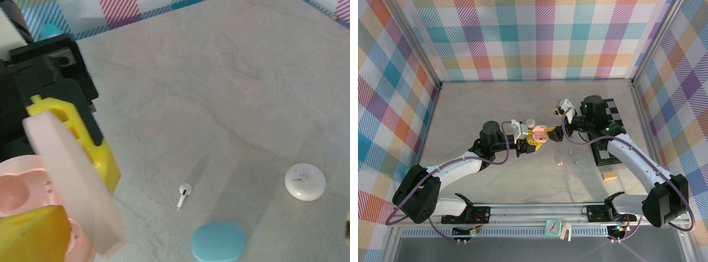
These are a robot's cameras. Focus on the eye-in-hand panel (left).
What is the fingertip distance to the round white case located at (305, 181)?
I estimate 0.290 m.
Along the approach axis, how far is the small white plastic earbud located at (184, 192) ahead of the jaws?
Approx. 0.213 m.
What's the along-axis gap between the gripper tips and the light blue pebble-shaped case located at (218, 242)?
Approx. 0.145 m.
